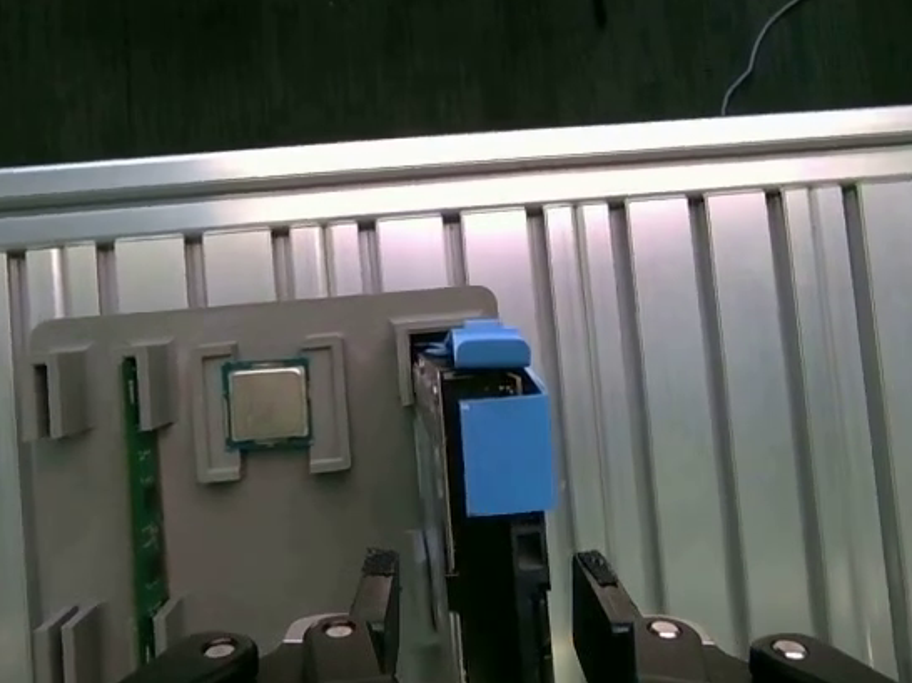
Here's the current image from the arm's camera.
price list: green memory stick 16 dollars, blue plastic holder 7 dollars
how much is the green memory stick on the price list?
the green memory stick is 16 dollars.
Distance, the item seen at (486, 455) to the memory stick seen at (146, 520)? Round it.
Approx. 19 centimeters
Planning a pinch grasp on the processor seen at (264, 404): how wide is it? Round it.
Approx. 3 centimeters
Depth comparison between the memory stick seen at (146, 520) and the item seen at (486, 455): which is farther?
The memory stick
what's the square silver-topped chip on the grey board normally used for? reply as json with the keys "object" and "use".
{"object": "processor", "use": "running a computer's instructions"}
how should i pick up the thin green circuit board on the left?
gently, by its edges
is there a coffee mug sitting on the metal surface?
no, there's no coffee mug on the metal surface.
